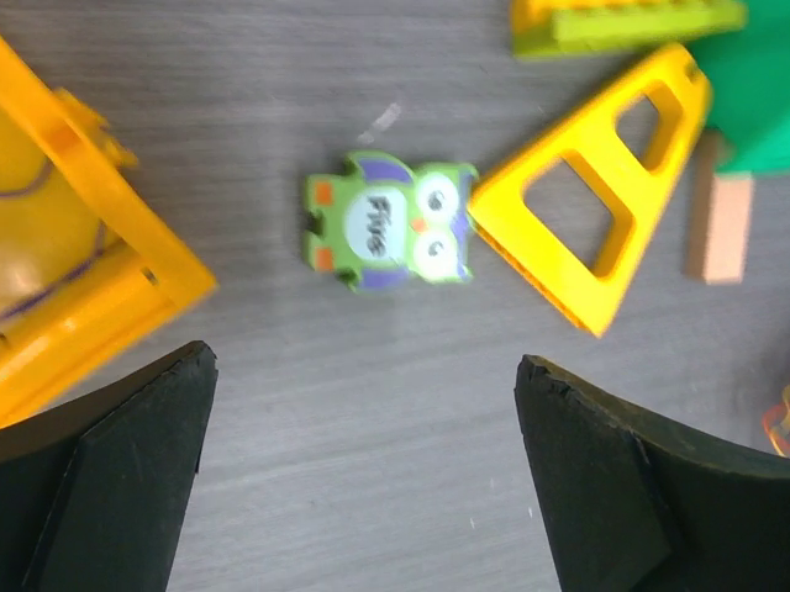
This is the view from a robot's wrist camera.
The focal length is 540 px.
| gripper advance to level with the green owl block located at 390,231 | 7.4 cm |
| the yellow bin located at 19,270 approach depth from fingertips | 4.9 cm |
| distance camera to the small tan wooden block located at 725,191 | 26.5 cm |
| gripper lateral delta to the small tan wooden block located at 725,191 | right by 18.0 cm |
